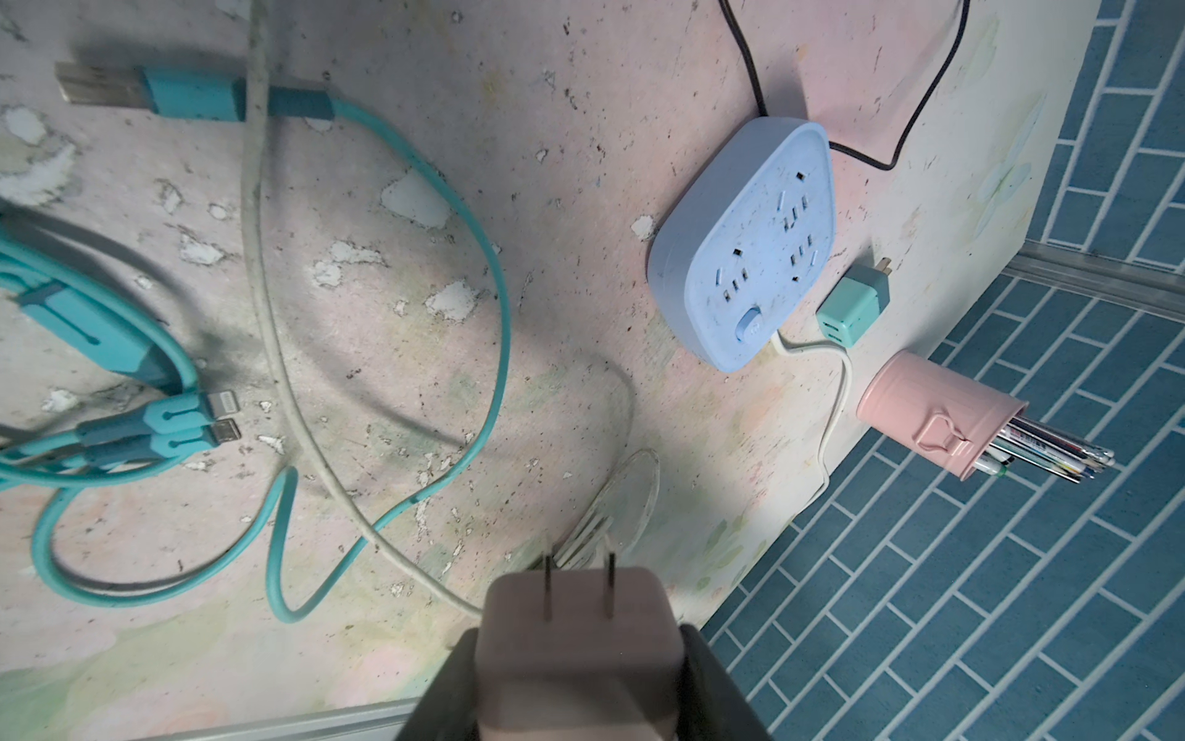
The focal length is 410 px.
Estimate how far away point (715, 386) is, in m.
0.295
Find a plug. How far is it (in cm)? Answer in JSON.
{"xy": [858, 302], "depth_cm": 30.6}
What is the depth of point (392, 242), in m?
0.139
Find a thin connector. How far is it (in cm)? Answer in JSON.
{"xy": [92, 86], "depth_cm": 9.1}
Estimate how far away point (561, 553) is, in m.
0.291
